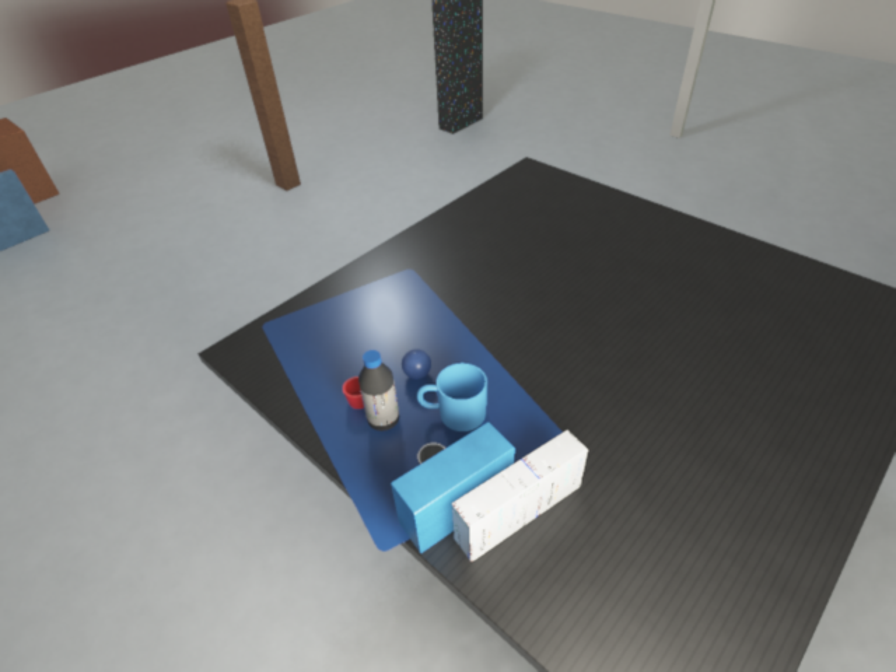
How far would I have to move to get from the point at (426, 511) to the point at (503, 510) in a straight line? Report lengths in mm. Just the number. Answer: 111
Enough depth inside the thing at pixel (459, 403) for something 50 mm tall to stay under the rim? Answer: yes
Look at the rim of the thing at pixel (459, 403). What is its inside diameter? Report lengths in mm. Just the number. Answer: 84
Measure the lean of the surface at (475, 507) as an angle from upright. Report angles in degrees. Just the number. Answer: 90
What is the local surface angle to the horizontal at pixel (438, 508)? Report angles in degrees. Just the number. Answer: 90
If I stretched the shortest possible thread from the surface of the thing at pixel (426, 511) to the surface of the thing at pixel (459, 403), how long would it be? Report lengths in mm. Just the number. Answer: 77
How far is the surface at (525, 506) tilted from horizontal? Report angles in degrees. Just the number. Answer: 90
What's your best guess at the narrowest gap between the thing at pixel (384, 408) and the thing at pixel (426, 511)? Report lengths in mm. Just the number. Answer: 169
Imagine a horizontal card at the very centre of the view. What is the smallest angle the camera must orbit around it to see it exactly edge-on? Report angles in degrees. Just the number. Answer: 43
